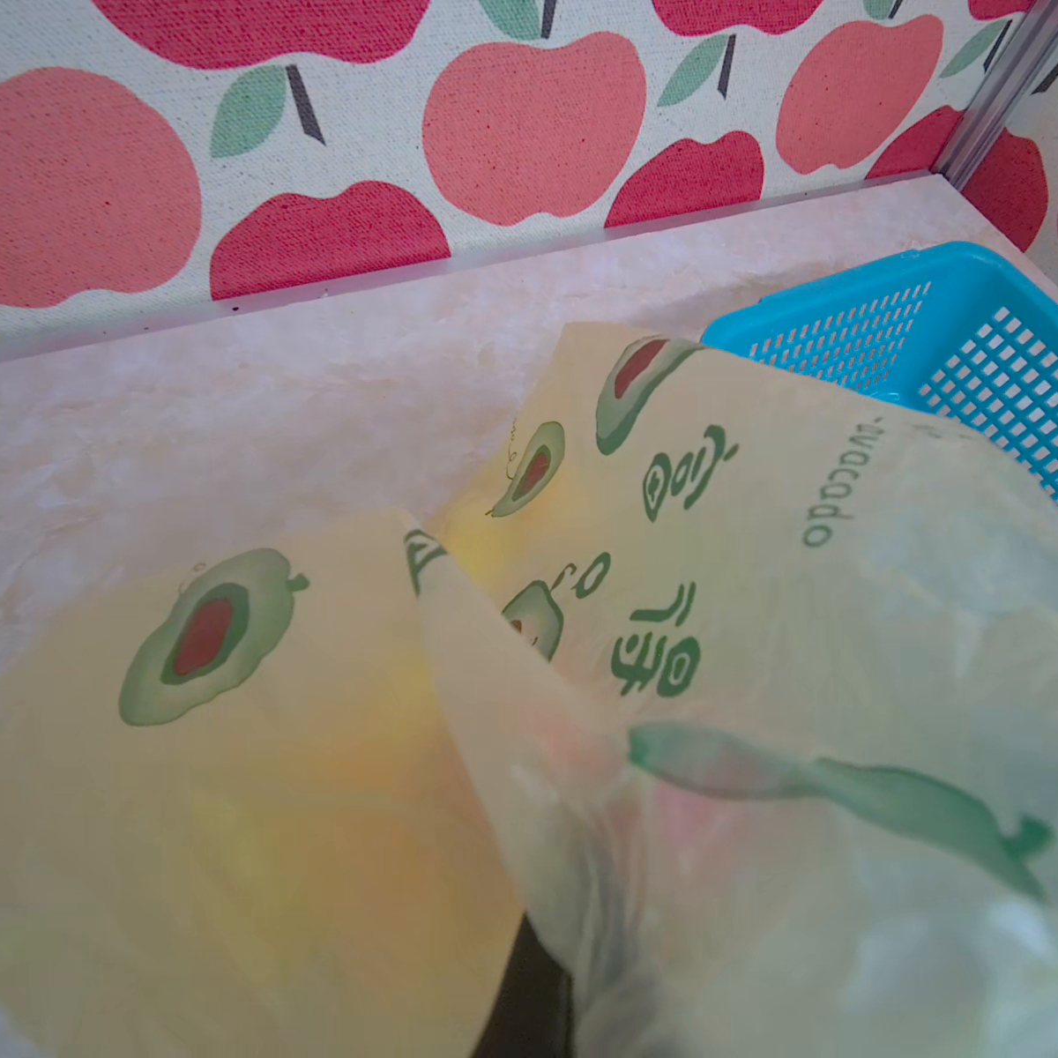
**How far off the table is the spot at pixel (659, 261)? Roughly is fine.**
approx. 0 cm

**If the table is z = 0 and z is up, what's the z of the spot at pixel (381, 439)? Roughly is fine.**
approx. 0 cm

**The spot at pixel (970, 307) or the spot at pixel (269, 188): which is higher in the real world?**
the spot at pixel (970, 307)

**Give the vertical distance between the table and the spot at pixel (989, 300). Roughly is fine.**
approx. 9 cm

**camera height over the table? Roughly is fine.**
approx. 33 cm

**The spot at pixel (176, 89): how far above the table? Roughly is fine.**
approx. 12 cm

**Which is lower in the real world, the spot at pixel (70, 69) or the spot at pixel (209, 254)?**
the spot at pixel (209, 254)

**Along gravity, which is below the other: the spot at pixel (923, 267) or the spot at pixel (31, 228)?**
the spot at pixel (31, 228)

